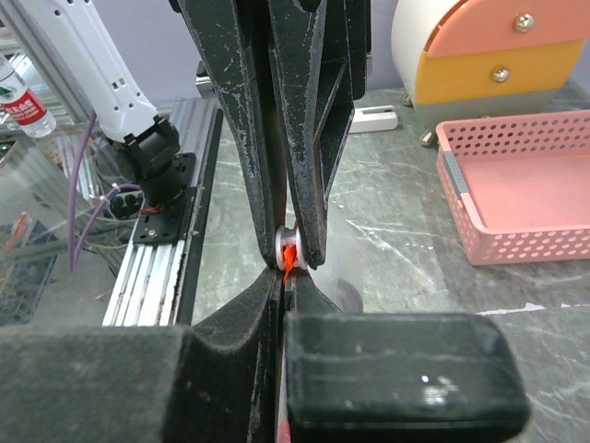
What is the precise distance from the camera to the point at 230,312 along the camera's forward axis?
3.52 inches

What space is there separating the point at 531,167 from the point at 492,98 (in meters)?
0.127

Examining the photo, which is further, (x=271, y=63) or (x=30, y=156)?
(x=30, y=156)

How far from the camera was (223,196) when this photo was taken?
0.599 m

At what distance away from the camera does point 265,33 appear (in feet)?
0.376

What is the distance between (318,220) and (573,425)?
1.317 feet

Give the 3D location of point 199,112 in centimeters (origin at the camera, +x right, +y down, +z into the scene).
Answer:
(-21.6, -22.5, 76.1)

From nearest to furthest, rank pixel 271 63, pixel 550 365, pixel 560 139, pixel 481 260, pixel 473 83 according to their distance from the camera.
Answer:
pixel 271 63 < pixel 550 365 < pixel 481 260 < pixel 473 83 < pixel 560 139

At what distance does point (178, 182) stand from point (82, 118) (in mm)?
368

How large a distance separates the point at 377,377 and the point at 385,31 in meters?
0.779

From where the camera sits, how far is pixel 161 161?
538 millimetres

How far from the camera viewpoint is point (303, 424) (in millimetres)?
34

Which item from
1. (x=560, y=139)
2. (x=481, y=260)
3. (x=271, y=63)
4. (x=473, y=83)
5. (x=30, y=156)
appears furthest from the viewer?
(x=30, y=156)

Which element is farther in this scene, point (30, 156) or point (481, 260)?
point (30, 156)

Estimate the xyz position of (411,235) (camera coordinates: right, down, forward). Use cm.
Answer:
(15.5, 2.4, 51.1)

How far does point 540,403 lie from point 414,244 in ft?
0.731

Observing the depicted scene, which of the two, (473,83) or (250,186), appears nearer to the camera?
(250,186)

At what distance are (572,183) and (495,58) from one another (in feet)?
0.734

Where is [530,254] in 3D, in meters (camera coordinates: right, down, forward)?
(0.282, 0.044, 0.443)

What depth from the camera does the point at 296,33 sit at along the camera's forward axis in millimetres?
103

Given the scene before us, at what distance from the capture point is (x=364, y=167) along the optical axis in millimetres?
609

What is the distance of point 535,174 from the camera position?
55.4 cm

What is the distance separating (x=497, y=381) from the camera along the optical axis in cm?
3.4
